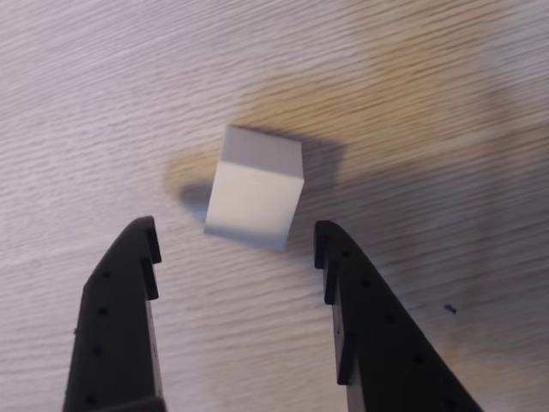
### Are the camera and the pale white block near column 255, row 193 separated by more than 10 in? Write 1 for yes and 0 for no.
0

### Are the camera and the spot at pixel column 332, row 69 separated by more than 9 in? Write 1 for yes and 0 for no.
0

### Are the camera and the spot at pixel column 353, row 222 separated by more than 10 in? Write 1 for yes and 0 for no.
0

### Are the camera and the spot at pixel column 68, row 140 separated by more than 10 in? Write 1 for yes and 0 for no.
0

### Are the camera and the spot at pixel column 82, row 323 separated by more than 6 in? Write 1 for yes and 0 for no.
0

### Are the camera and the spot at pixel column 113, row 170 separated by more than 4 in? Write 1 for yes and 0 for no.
1

